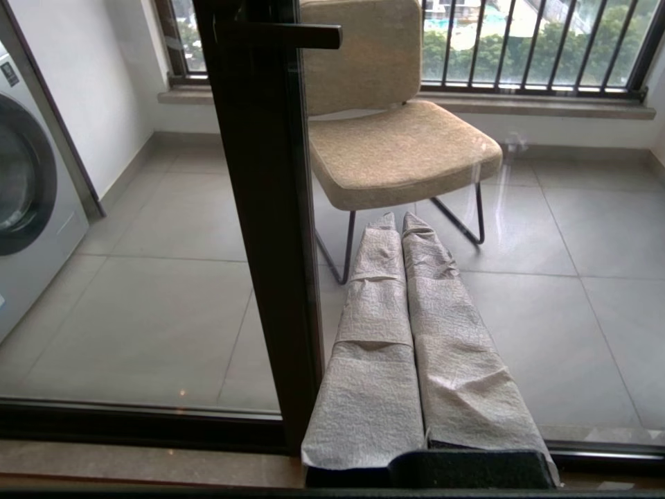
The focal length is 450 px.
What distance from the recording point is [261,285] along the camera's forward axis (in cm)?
67.2

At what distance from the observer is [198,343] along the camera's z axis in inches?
51.64

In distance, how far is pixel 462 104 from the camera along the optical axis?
68.66 inches

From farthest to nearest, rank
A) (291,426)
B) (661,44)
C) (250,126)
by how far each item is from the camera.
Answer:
(661,44) > (291,426) > (250,126)

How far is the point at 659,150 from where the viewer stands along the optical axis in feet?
5.839

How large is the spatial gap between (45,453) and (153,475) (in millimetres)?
271

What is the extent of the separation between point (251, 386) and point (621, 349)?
1.031 meters

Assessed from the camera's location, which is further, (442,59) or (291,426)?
(442,59)

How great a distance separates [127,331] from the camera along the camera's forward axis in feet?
4.440

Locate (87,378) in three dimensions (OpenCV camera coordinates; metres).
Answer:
(-0.656, 0.348, 1.255)

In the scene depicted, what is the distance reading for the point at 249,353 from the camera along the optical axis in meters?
1.280

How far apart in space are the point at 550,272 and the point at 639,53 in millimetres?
1034

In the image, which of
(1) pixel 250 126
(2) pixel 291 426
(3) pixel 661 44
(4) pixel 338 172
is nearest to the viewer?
(1) pixel 250 126

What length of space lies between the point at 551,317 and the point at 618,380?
0.785 feet

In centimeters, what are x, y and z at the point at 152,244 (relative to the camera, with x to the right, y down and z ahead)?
(-56.5, -1.2, 147.8)

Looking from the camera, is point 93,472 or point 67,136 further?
point 67,136

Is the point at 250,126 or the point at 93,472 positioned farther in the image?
the point at 93,472

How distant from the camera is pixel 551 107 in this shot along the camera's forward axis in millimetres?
1716

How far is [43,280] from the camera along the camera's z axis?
143.2 centimetres

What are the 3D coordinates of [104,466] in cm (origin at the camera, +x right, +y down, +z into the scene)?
(-51.6, 49.4, 105.3)

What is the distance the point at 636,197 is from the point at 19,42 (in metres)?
2.079

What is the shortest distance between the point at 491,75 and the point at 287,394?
1461 mm

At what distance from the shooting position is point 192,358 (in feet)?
4.188
